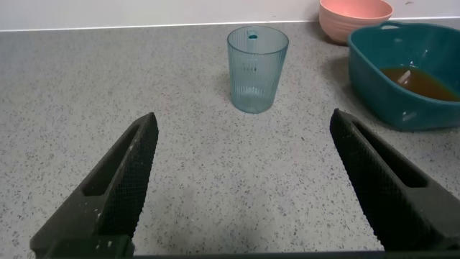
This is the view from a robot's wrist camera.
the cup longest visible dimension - 5 in
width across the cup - 3 in
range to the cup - 12 in
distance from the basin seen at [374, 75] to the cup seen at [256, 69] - 6 in
